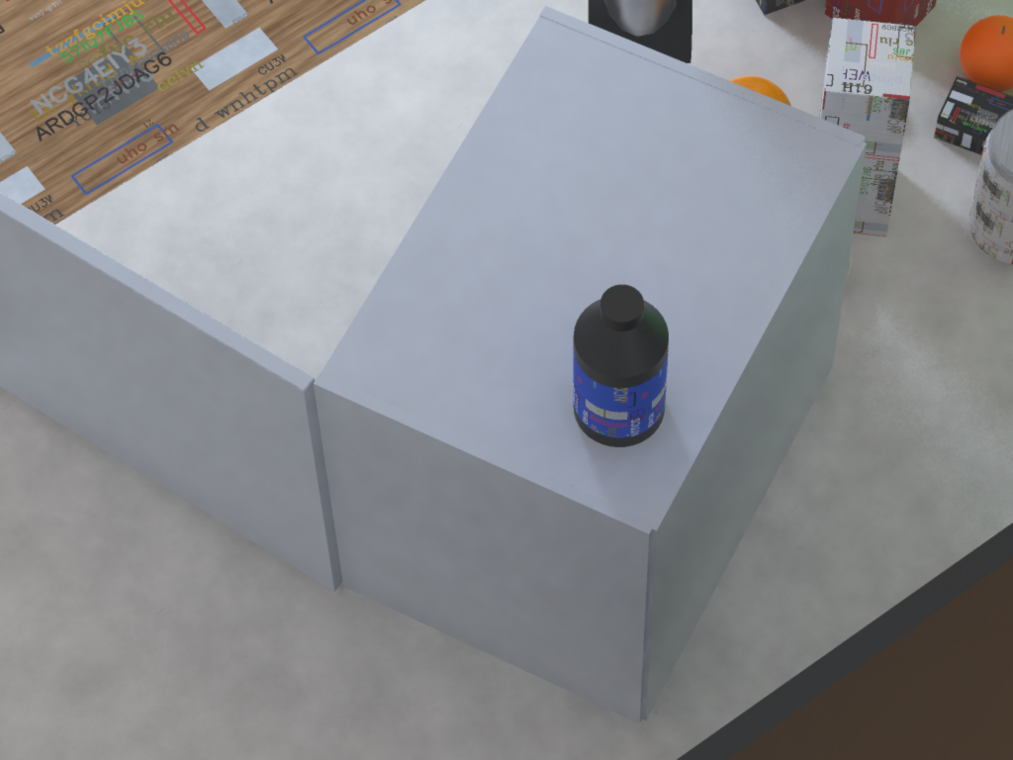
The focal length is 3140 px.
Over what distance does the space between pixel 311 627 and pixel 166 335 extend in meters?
0.335

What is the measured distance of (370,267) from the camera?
2746mm

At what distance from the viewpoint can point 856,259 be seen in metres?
2.741

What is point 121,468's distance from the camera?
8.711ft

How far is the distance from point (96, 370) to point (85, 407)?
93 mm

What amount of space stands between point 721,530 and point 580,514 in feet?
0.889

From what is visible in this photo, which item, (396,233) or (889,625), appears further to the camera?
(396,233)

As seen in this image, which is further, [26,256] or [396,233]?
[396,233]

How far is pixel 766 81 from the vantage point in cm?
275.3

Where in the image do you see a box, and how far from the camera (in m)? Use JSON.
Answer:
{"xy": [871, 105], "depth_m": 2.577}

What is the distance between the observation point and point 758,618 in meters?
2.578

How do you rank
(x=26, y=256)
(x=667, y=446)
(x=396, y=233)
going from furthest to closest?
1. (x=396, y=233)
2. (x=26, y=256)
3. (x=667, y=446)

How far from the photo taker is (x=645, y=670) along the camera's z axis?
245.0 cm

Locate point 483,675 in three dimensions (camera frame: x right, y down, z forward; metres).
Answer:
(-0.019, 0.241, 2.558)

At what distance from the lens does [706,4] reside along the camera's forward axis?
2.875 metres

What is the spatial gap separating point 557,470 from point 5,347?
1.903 ft

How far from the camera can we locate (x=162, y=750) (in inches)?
99.65

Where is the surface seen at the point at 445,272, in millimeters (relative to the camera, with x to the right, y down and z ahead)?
(-45, -80, 2335)
